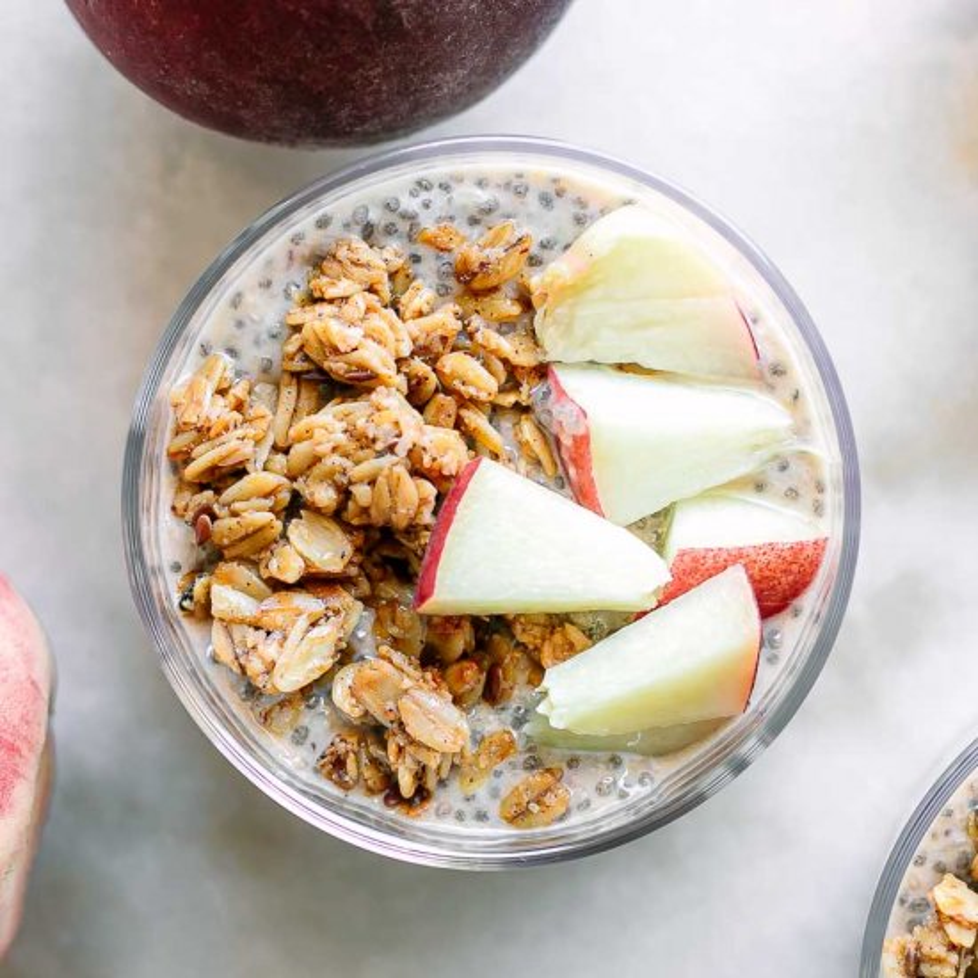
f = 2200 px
Is the separation between the peach slice at (529, 553) and the camera under 4 inches? Yes or no? -> No.
Find the depth of the cluster of granola at (367, 511). (Unit: inches) Leave out the unit. -> 9.6
what is distance between the cluster of granola at (367, 511) and pixel (881, 694)
(Unit: inches) Leave out the unit. -> 2.8
Let me know the depth of pixel (738, 491). (Unit: inches) Leave out the unit. -> 10.0
How far back from the lens is the chia seed pudding at (550, 232)? (Unit: inches) Leave out the unit. -> 10.0
From this vantage point, how far off is pixel (881, 694)? (Unit: inches) Leave out the unit. -> 10.8
